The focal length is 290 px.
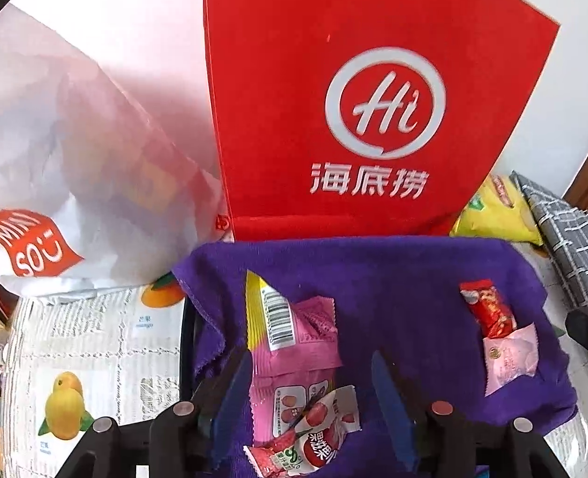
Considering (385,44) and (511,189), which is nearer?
(385,44)

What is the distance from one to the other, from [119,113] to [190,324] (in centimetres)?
16.5

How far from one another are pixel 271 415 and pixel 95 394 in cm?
16.6

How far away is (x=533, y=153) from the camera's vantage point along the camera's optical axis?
34.7 centimetres

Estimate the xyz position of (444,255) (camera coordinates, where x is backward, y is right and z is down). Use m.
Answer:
(-0.256, 0.148, 0.012)

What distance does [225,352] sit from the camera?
199 millimetres

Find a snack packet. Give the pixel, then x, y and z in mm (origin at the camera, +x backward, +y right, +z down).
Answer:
(313,441), at (-128, 9, 110)

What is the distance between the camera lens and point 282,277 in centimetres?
24.6

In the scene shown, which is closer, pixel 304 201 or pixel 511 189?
pixel 304 201

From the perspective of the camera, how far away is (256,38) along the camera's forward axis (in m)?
0.130

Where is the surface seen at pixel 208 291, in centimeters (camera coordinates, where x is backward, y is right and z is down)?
(-21.5, -6.7, 4.0)

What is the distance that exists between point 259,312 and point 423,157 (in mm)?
162

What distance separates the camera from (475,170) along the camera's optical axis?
0.206 metres

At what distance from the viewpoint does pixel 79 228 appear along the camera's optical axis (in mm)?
153

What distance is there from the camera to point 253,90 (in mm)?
155

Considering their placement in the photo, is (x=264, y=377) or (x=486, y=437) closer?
(x=486, y=437)

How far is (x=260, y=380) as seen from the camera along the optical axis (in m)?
0.142

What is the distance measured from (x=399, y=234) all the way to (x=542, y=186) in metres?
0.423
